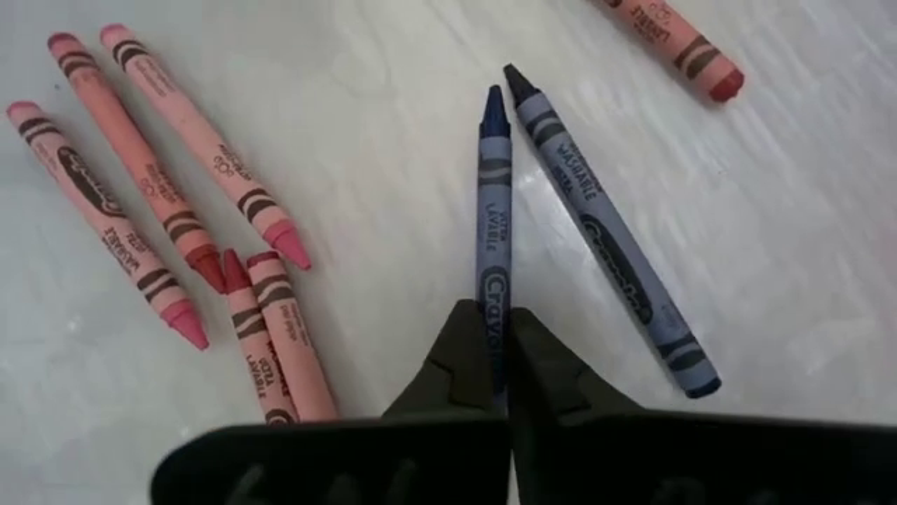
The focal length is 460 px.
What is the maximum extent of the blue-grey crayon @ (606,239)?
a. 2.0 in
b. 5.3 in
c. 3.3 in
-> c
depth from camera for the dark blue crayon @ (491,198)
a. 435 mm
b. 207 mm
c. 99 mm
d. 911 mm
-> c
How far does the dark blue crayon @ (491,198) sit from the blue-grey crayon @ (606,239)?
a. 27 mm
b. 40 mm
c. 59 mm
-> a
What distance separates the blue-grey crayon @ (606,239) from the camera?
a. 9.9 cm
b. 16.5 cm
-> a
